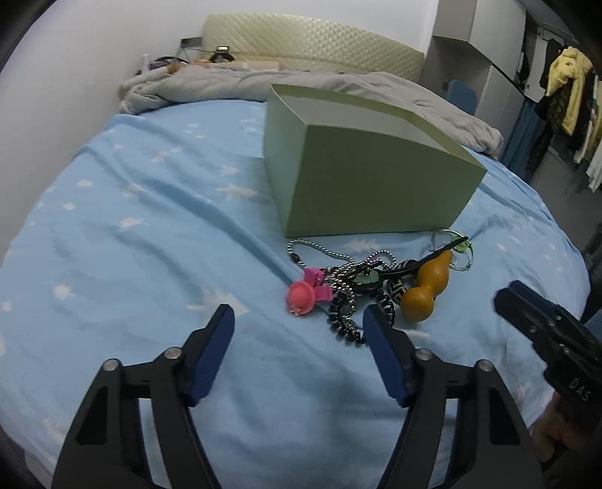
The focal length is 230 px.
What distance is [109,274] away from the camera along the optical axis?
15.0 cm

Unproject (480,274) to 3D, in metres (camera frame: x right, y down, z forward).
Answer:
(0.225, 0.033, 0.218)

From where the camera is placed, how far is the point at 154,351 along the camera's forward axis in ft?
0.392

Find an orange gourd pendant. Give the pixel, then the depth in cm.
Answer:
(425, 286), 15.9 cm

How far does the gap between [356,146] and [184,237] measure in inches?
6.52

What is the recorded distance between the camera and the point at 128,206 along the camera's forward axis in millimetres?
212

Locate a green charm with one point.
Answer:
(461,246)

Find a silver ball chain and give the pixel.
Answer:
(343, 272)

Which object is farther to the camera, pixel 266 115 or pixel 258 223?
pixel 266 115

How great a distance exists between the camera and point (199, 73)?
1.885ft

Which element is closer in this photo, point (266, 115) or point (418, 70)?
point (266, 115)

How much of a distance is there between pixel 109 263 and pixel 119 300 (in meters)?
0.047

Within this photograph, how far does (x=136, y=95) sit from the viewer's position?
0.430 m

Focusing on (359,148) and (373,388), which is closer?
(373,388)

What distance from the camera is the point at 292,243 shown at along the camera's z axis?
0.208 meters

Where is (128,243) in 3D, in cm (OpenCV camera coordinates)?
(-16.1, -0.4, 17.7)

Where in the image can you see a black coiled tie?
(344,324)

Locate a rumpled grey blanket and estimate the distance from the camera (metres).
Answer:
(263, 83), 0.544 metres

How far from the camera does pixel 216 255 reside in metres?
0.187

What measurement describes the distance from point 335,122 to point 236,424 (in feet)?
1.175

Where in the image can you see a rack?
[568, 90]

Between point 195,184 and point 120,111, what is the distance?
55.1 cm

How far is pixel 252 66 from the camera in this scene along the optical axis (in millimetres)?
1035
